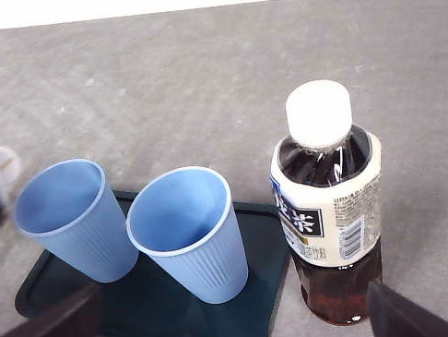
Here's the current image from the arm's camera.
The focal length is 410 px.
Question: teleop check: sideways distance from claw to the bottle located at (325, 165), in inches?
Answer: From here, 1.8 inches to the right.

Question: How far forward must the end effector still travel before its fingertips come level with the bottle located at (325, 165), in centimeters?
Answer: Still 9.7 centimeters.

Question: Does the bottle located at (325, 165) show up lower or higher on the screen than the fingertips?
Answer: In the photo, the bottle located at (325, 165) appears higher than the fingertips.

